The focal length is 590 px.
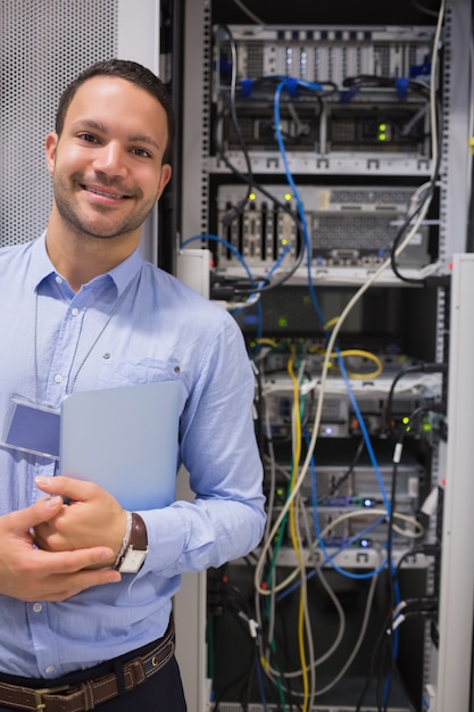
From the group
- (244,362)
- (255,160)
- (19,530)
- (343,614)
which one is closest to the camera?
(19,530)

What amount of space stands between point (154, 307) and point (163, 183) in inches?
9.3

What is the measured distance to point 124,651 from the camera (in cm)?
101

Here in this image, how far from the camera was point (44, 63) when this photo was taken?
1295 mm

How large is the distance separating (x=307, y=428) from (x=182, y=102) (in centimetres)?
104

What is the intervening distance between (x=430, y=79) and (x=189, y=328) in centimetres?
120

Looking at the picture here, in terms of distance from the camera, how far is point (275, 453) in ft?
6.56

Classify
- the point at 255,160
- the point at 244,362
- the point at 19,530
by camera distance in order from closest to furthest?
1. the point at 19,530
2. the point at 244,362
3. the point at 255,160

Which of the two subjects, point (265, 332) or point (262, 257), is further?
point (265, 332)

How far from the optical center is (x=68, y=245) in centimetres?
105

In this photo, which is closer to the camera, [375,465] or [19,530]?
[19,530]

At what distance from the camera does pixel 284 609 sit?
208cm

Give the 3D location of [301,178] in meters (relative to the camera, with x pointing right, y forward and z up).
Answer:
(0.23, 2.09, 0.62)

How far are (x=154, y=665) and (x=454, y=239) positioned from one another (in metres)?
1.36

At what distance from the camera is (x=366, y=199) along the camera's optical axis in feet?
6.01

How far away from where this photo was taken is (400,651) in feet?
6.86

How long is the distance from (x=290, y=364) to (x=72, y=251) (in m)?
0.93

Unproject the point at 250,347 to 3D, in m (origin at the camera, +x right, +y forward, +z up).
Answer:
(0.04, 1.96, 0.03)

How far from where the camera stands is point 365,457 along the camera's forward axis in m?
1.99

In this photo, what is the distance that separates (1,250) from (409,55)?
132 centimetres

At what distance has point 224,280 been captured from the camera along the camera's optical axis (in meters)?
1.65

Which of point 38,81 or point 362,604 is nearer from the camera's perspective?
point 38,81

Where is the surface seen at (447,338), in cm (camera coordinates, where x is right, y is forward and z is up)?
(60, 171, 5)
